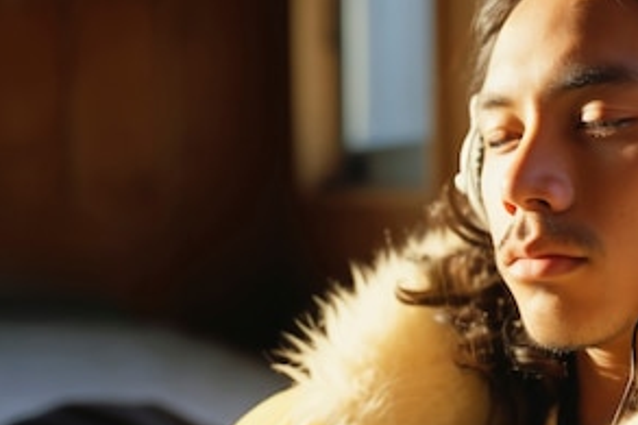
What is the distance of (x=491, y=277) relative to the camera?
108 centimetres

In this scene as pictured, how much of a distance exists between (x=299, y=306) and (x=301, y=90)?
2.10ft

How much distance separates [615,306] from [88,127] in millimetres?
3370

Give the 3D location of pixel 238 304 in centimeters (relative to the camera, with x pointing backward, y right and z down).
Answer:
(-415, -25, 28)

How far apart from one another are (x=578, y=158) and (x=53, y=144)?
337cm

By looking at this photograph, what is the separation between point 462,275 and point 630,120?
281mm

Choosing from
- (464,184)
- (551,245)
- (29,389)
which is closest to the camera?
(551,245)

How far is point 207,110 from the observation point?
4147 millimetres

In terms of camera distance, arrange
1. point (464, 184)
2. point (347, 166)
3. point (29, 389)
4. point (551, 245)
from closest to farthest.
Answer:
point (551, 245) < point (464, 184) < point (29, 389) < point (347, 166)

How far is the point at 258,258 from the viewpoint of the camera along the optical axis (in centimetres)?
415

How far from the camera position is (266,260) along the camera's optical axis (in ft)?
13.6

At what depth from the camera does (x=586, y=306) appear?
846 millimetres

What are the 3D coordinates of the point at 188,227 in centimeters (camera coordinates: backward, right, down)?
(-415, -40, 5)

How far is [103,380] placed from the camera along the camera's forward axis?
103 inches

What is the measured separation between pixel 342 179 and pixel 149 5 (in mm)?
833

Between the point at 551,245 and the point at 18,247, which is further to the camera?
the point at 18,247

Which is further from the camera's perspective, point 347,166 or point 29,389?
point 347,166

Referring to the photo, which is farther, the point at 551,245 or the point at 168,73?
the point at 168,73

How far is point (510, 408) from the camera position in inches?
41.1

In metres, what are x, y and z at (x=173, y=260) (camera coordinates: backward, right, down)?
(-4.14, -0.44, 0.15)

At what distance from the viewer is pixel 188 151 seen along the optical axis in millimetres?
4134

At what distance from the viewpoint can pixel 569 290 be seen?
0.85 metres

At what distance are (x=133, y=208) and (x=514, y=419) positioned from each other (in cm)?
318
